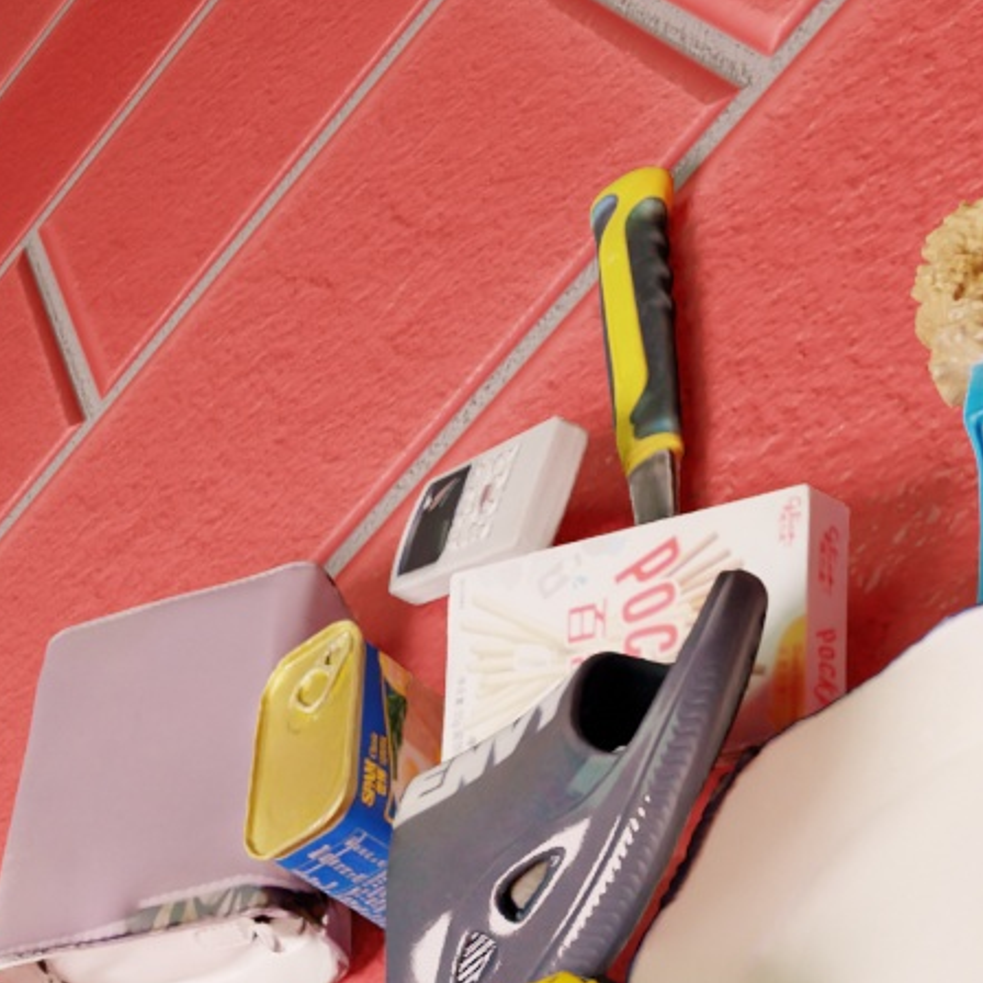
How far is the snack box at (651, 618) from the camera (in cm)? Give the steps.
Edge pixels: (448, 628), (846, 613)
Physical size parallel to the image plane ≈ 13.7 cm
Apparent size = √((846 − 448)² + (628 − 613)²) = 398 px
Focal length ≈ 2010 px
Depth = focal length × physical size / apparent size = 2010 × 13.7 / 398 = 69.2 cm
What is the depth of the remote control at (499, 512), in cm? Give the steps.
Edge pixels: (389, 592), (585, 432)
Physical size parallel to the image plane ≈ 10.6 cm
Apparent size = √((585 − 389)² + (592 − 432)²) = 253 px
Depth = focal length × physical size / apparent size = 2010 × 10.6 / 253 = 84.2 cm
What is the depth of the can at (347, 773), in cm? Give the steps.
Edge pixels: (355, 622), (290, 873)
Physical size parallel to the image plane ≈ 10.0 cm
Apparent size = √((355 − 290)² + (873 − 622)²) = 259 px
Depth = focal length × physical size / apparent size = 2010 × 10.0 / 259 = 77.6 cm
